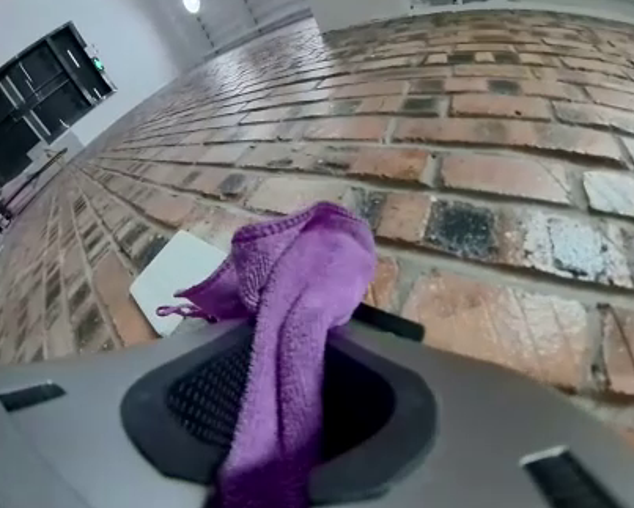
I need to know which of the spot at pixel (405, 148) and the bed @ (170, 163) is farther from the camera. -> no bed visible
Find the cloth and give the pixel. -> (288, 321)
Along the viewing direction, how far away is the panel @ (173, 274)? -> roughly 20.4 centimeters
